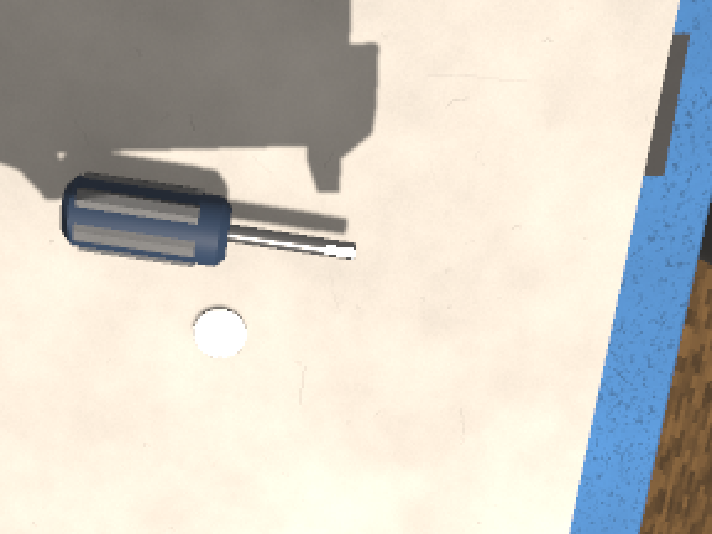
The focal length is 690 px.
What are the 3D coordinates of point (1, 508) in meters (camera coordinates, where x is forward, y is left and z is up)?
(0.261, 0.148, -0.100)

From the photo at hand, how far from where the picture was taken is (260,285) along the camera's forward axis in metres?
0.247

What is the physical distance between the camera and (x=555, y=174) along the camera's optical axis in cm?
24.9

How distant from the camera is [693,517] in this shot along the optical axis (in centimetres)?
151.5

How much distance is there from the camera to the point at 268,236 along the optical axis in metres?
0.226

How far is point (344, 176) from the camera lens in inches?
9.40

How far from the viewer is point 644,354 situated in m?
0.277

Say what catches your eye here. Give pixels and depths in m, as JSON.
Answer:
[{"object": "coin", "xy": [218, 332], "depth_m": 0.248}, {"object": "screwdriver", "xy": [166, 223], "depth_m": 0.211}]

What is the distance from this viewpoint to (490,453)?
281 mm

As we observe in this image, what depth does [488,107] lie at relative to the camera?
0.238 metres
